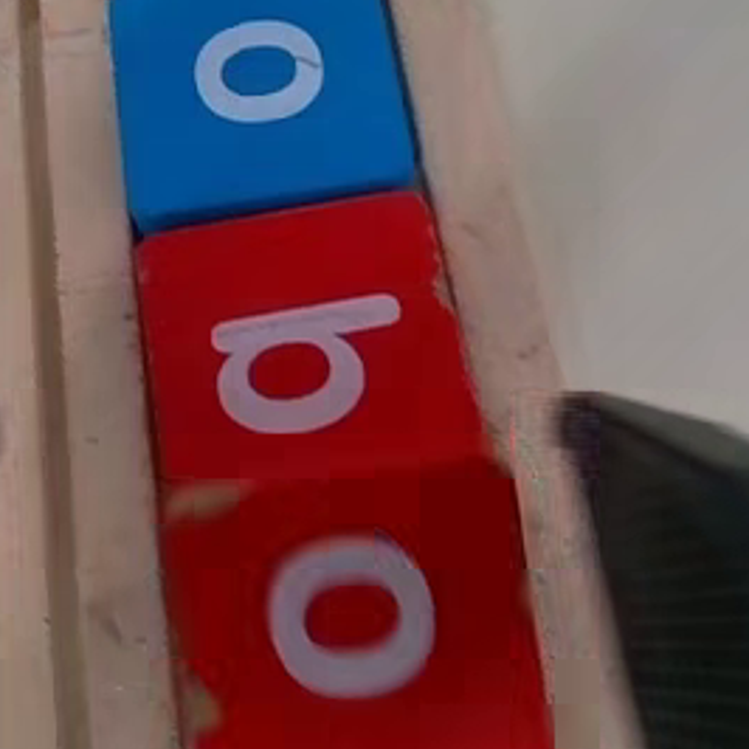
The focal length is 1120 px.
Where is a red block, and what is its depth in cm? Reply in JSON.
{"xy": [336, 496], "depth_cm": 9.7}
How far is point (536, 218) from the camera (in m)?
0.125
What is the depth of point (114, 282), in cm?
11.8
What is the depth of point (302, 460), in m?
0.098
